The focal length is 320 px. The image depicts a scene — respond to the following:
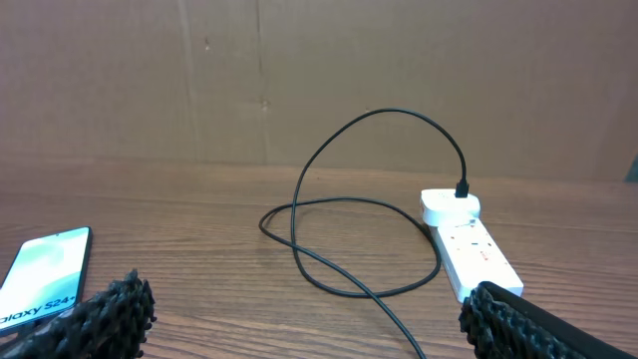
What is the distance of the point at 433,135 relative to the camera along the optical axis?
587 mm

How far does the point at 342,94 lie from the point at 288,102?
100mm

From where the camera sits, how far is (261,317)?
0.312 m

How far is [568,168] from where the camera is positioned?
578mm

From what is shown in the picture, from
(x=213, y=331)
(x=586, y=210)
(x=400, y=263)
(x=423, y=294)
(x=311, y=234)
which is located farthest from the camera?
(x=586, y=210)

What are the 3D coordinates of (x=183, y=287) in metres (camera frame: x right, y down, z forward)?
(-0.143, 0.118, 0.348)

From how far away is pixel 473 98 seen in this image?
1.813 ft

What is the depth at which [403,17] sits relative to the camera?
51.8 centimetres

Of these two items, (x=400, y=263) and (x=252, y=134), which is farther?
(x=252, y=134)

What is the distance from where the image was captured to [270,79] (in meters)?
0.587

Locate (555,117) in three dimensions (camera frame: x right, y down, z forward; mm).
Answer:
(409, -104, 546)

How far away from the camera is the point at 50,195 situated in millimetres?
541

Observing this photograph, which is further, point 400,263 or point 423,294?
point 400,263

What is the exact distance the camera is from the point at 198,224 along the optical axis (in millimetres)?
459

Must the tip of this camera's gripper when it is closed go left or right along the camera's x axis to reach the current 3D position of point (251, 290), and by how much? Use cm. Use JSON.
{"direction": "left", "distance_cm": 6.8}

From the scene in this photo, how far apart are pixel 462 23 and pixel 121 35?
595mm

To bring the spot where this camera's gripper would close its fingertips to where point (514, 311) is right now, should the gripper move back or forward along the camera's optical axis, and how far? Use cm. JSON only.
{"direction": "back", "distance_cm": 1.8}

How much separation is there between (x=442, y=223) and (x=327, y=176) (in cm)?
25.0

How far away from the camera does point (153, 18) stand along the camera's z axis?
57.0 cm

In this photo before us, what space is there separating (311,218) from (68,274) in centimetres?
29.6

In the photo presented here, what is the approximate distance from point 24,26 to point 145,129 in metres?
0.278

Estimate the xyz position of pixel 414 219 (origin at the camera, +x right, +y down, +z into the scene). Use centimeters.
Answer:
(14.1, 6.0, 46.3)

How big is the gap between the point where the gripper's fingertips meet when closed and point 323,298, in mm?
255

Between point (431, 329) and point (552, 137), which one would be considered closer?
point (431, 329)

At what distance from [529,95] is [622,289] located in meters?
0.326

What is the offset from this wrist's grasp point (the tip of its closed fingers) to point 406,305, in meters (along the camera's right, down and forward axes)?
(0.091, 0.093, 0.229)

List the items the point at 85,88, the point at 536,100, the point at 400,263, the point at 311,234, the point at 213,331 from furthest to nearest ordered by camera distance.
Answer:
the point at 85,88 > the point at 536,100 > the point at 311,234 > the point at 400,263 > the point at 213,331
